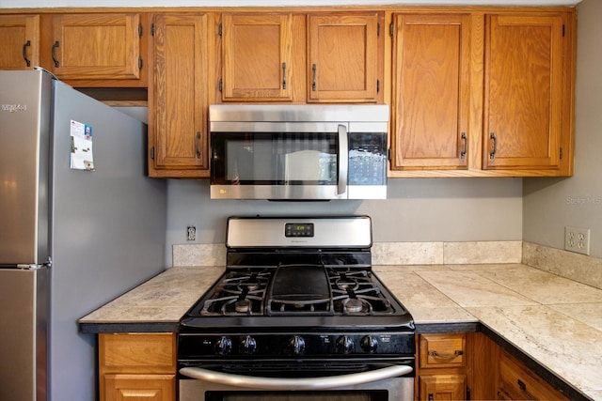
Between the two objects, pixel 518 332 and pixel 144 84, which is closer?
pixel 518 332

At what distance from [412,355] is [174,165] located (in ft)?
4.29

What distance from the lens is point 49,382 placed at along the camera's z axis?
919mm

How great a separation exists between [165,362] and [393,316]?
84 centimetres

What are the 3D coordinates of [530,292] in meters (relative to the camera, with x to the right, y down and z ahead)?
(1.00, 0.40, 1.30)

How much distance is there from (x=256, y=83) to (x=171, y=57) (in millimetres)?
428

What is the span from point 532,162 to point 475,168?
284 millimetres

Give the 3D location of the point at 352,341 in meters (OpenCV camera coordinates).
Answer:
(0.18, 0.49, 1.02)

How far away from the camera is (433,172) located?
57.9 inches

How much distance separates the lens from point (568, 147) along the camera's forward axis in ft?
4.77

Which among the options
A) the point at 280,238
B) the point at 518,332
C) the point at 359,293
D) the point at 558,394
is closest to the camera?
the point at 558,394

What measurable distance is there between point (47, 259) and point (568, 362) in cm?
152

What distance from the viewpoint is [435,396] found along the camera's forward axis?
1077mm

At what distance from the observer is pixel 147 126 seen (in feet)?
4.96

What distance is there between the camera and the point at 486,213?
1.78 m

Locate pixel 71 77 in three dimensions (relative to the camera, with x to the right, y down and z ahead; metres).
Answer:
(-1.11, -0.60, 1.44)

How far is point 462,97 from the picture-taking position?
56.9 inches

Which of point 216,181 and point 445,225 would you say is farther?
point 445,225

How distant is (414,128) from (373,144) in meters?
0.25

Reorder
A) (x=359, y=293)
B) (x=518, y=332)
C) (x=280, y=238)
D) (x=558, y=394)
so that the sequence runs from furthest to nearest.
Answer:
(x=280, y=238)
(x=359, y=293)
(x=518, y=332)
(x=558, y=394)

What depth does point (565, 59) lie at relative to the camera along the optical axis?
4.75 feet

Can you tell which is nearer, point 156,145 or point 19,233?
point 19,233

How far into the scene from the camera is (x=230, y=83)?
1.44 m
